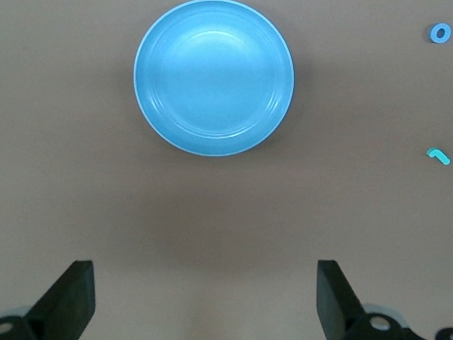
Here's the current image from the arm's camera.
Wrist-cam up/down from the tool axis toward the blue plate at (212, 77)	up
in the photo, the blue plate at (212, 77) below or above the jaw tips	above
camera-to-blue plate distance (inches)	19.2
